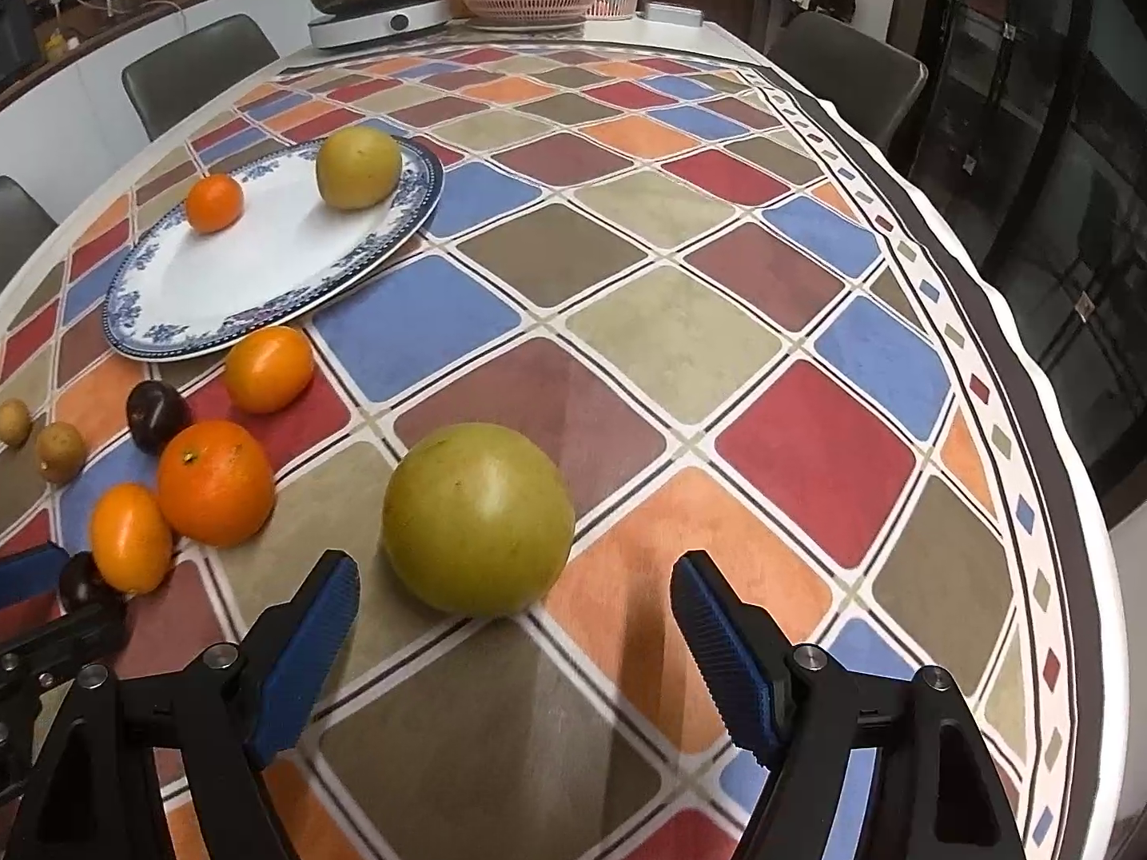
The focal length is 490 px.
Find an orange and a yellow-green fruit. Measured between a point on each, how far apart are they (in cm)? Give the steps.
Orange: pixel (217, 495), depth ≈ 12.3 cm
Yellow-green fruit: pixel (478, 513), depth ≈ 10.4 cm
Offset across the image ≈ 7.8 cm
Depth offset = 12.3 − 10.4 = 1.9 cm
Straight-line distance = √(offset across the image² + depth offset²) = √(7.8² + 1.9²) = 8.0 cm
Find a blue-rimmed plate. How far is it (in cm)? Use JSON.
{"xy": [185, 293], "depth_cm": 22.0}
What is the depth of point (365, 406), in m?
0.17
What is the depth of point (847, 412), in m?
0.16
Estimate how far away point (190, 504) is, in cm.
12.1
